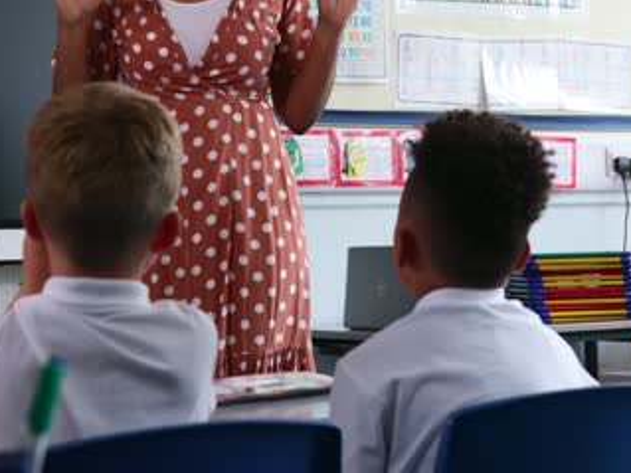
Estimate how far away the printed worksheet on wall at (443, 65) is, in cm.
482.4
